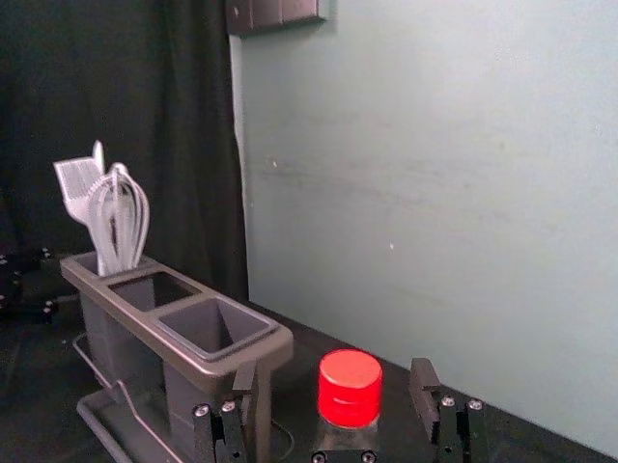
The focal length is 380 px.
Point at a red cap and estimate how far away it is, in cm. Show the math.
Pixel: (351, 373)
Edges: (347, 427), (351, 350)
Size in the image = sqrt((351 - 347)^2 + (427 - 350)^2) = 77 px
True size: about 3.4 cm
Distance = focal length * true size / size in the image = 380 * 3.4 / 77 = 16.8 cm
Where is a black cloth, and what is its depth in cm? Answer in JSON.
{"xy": [131, 74], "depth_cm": 81.1}
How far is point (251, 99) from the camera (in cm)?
92.2
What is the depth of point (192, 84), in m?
0.881
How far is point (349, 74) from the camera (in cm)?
74.3
